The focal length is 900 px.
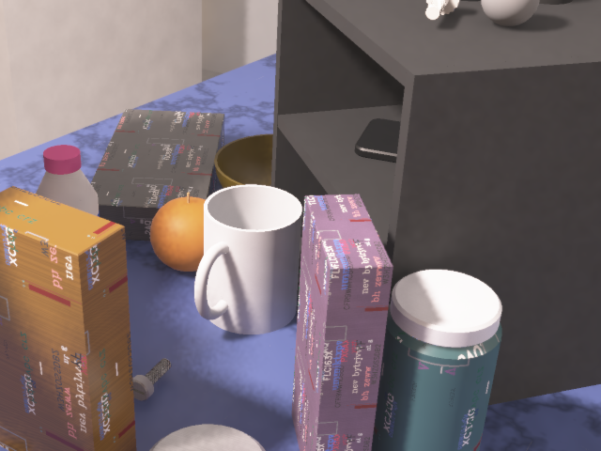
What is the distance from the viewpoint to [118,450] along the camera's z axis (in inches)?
23.84

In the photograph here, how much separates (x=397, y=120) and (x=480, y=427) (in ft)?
1.041

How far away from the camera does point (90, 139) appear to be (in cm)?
109.5

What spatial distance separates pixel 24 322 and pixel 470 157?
0.988ft

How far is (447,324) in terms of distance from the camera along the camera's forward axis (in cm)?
55.5

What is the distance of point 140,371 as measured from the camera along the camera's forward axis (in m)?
0.719

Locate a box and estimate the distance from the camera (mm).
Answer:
(339, 325), 536 mm

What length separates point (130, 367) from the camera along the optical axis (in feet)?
1.930

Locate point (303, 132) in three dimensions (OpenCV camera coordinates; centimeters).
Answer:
(0.3, -8.2, 79.0)

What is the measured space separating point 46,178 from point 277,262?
203 mm

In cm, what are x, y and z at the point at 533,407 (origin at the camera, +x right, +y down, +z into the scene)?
(18.2, 14.1, 70.7)

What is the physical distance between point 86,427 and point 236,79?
31.53 inches

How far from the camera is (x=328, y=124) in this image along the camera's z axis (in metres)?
0.807

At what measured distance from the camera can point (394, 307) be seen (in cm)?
57.4

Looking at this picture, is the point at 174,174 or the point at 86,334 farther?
the point at 174,174

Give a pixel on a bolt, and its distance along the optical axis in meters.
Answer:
(439, 7), 0.616 meters

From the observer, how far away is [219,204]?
2.558 feet

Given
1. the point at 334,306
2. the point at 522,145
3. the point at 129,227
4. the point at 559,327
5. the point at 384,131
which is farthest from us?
the point at 129,227
